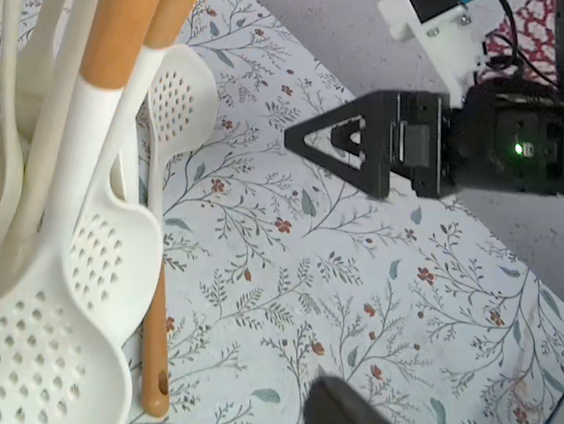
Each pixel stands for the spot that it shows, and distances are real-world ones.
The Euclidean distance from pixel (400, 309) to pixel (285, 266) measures 12.0 cm.
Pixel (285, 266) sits 56.1 cm from the camera.
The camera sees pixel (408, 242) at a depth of 67.0 cm.
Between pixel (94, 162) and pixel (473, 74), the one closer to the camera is pixel (94, 162).
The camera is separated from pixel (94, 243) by 28.7 cm.
